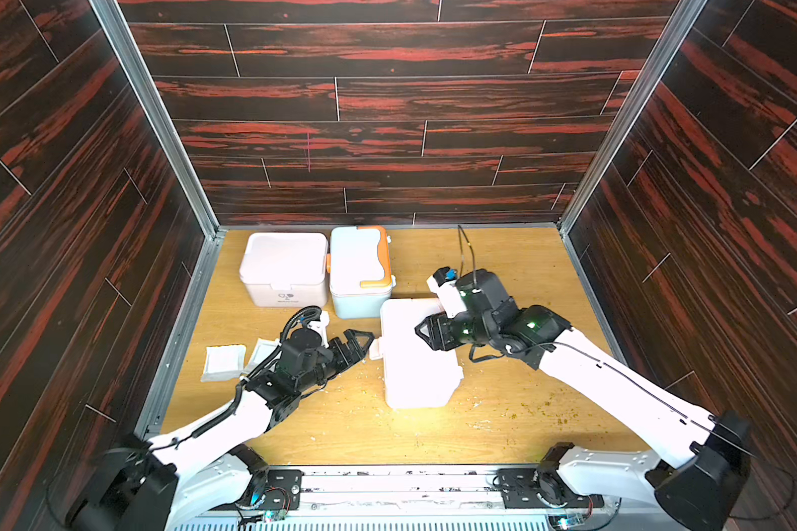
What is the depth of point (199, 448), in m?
0.476
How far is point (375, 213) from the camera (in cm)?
121.8
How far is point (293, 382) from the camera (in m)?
0.641
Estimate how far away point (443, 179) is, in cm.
109.3
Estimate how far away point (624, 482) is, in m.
0.521
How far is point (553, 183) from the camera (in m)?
1.130
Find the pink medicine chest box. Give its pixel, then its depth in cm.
(278, 270), 93.1 cm
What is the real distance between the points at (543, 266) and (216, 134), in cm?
100.9
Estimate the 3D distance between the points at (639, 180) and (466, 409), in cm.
70.5
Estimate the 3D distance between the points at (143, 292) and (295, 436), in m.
0.508
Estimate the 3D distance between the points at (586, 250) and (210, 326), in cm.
113.7
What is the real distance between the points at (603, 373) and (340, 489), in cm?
57.5
